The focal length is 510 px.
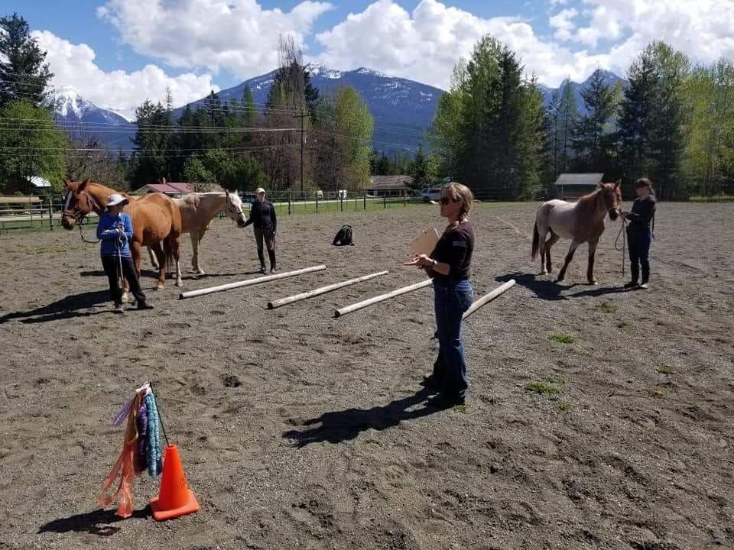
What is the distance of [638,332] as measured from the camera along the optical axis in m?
7.02

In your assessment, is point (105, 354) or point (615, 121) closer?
point (105, 354)

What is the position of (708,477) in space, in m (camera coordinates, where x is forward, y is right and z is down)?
(3.63, 2.45, 1.45)

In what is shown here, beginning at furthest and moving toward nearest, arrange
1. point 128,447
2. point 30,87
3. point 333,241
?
1. point 30,87
2. point 333,241
3. point 128,447

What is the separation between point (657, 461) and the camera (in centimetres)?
384

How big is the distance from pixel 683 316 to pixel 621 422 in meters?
4.27

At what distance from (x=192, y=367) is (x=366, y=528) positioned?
3.46 m

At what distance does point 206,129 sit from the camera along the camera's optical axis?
6281 centimetres

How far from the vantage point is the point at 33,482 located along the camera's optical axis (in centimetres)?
362

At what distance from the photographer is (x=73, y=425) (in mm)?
4496

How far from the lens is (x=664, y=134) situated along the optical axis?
2024 inches

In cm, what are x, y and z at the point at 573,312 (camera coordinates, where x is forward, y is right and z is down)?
(812, 331, 60)

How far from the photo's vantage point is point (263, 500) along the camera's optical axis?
134 inches

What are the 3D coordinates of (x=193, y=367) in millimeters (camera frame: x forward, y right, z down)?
(5859, -2014, 1076)

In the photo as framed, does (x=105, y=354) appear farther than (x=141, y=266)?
No

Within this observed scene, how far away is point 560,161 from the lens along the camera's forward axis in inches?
2783

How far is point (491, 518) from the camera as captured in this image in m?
3.21

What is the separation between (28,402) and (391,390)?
3.60 m

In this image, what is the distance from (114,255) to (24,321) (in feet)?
5.73

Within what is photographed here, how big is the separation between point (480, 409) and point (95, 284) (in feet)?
29.5

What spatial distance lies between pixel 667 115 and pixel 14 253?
187ft

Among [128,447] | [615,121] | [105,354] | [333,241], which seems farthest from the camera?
[615,121]

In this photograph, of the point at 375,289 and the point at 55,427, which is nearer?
the point at 55,427
